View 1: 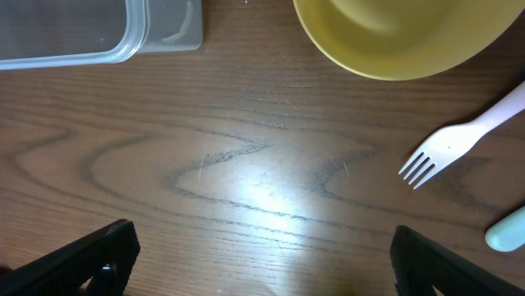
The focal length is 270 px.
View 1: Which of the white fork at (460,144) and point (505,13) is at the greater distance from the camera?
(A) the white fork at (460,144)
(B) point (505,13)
(A)
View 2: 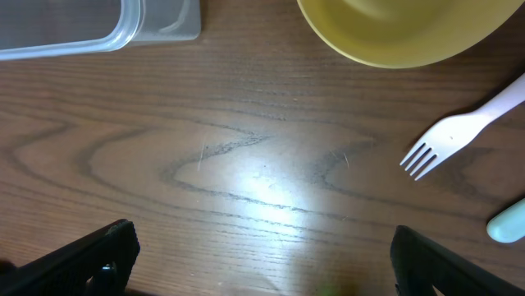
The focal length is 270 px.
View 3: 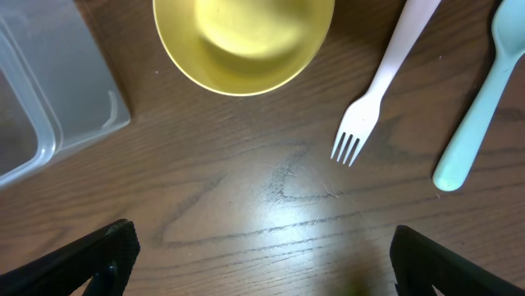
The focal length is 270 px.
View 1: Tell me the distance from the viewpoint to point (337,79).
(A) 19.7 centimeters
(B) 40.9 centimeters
(A)
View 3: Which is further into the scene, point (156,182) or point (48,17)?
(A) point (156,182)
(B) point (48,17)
(A)
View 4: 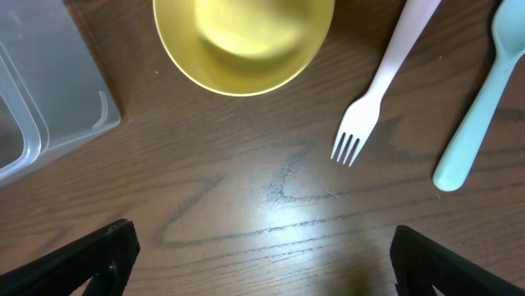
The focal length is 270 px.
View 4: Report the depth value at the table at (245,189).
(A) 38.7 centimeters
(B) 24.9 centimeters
(B)
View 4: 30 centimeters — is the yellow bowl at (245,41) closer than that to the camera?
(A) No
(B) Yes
(B)
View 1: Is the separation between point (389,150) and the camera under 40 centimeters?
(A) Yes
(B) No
(A)
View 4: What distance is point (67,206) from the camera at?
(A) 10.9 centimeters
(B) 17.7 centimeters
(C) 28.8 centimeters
(C)
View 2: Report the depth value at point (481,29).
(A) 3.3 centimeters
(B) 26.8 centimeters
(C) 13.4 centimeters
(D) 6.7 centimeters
(C)
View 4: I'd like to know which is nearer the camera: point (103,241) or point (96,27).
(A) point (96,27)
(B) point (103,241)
(B)
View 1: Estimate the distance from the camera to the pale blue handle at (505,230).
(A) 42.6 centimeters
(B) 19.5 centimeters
(B)
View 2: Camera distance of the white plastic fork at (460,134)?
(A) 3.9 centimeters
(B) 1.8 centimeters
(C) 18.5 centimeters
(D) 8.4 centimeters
(C)
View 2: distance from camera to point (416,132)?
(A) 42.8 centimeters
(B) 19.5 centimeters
(B)
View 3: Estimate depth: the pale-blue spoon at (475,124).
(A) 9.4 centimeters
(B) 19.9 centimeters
(B)
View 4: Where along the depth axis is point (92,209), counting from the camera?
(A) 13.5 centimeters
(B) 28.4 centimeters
(B)
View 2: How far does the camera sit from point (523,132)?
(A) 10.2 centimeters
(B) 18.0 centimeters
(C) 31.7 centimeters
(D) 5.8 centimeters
(B)
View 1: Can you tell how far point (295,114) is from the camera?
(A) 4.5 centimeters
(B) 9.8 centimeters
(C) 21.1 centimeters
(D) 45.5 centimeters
(C)
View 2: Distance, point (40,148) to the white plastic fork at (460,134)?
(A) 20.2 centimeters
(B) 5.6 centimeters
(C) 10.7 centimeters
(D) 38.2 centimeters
(D)
